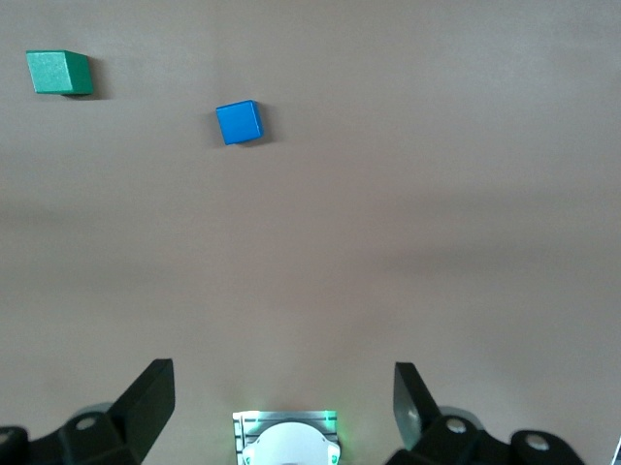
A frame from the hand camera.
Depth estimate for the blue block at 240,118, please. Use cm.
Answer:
49.2
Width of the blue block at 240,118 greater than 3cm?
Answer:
Yes.
